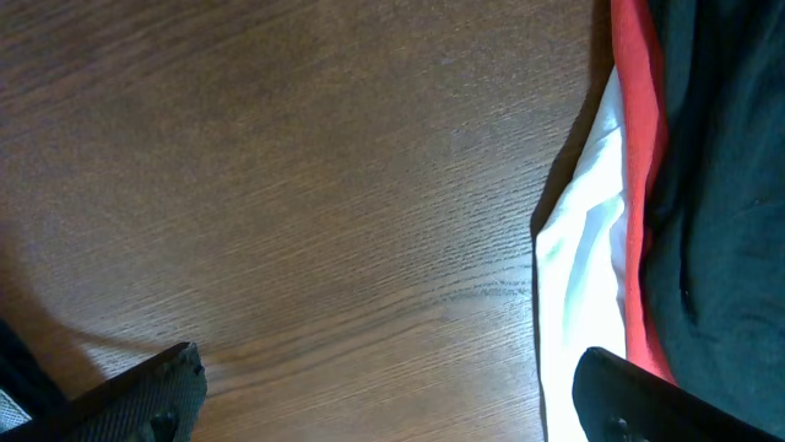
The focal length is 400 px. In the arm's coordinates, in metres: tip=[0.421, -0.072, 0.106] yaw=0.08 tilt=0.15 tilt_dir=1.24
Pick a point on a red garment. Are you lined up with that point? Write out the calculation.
Red garment: pixel (635, 44)
Spot straight below the gripper: (376, 219)
Offset right in the picture ≈ 0.113 m
Offset up in the picture ≈ 0.084 m
Picture right, in the arm's axes = (cos(yaw), sin(yaw)) = (cos(0.08), sin(0.08)) = (0.997, 0.080)
Picture up, in the arm's axes = (-sin(yaw), cos(yaw)) = (-0.080, 0.997)
Move = offset right * picture right + offset up * picture up = 0.113 * (0.997, 0.080) + 0.084 * (-0.080, 0.997) = (0.106, 0.093) m
Target = tip + move = (0.421, -0.072) + (0.106, 0.093) = (0.527, 0.021) m
Length of the move = sqrt(0.106^2 + 0.093^2) = 0.141 m
Lined up (within 0.02 m)? 0.141 >= 0.02, so no
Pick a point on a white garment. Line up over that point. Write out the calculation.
White garment: pixel (582, 238)
Spot straight below the gripper: (376, 219)
Offset right in the picture ≈ 0.110 m
Offset up in the picture ≈ -0.010 m
Picture right, in the arm's axes = (cos(yaw), sin(yaw)) = (cos(0.08), sin(0.08)) = (0.997, 0.080)
Picture up, in the arm's axes = (-sin(yaw), cos(yaw)) = (-0.080, 0.997)
Move = offset right * picture right + offset up * picture up = 0.110 * (0.997, 0.080) + (-0.010) * (-0.080, 0.997) = (0.110, -0.001) m
Target = tip + move = (0.421, -0.072) + (0.110, -0.001) = (0.531, -0.073) m
Length of the move = sqrt(0.110^2 + (-0.001)^2) = 0.110 m
Lined up before the move (within 0.02 m)? 0.110 >= 0.02, so no
